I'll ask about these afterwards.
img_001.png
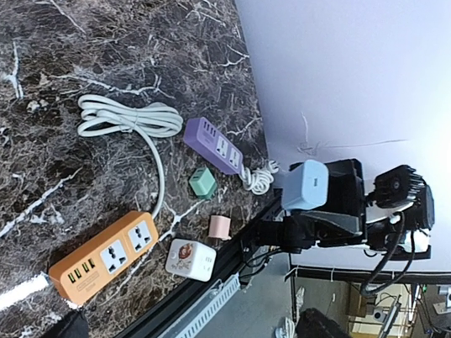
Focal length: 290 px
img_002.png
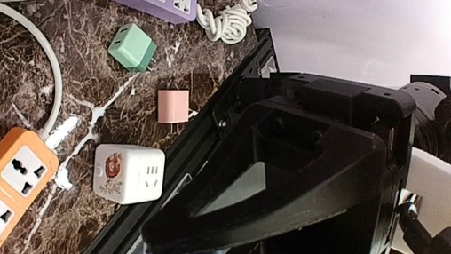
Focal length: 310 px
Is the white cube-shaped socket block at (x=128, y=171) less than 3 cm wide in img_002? Nope
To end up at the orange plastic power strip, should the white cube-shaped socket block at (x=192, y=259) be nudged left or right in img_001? Left
